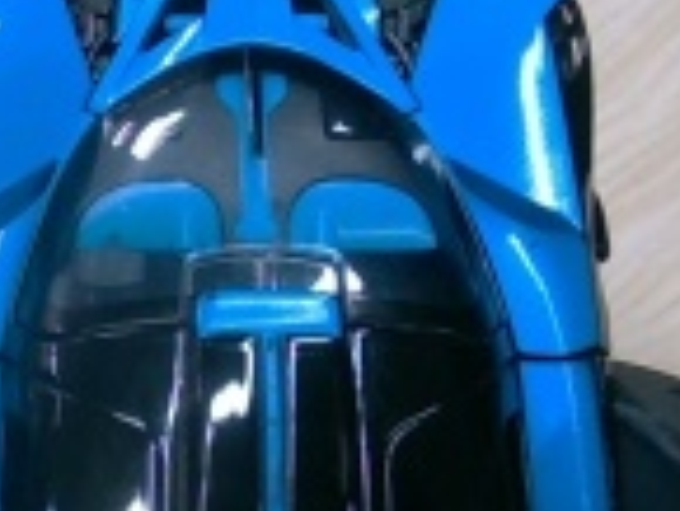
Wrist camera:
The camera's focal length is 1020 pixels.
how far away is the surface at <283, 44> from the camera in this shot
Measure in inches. Around 3.6 inches.
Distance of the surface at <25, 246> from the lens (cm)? Its depth is about 8.2 centimeters.
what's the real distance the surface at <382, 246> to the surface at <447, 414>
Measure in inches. About 0.6 inches.
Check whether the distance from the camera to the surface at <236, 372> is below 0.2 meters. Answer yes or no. Yes.
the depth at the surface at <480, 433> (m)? I'd say 0.082 meters.
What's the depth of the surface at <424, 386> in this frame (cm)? The depth is 8.2 centimeters.
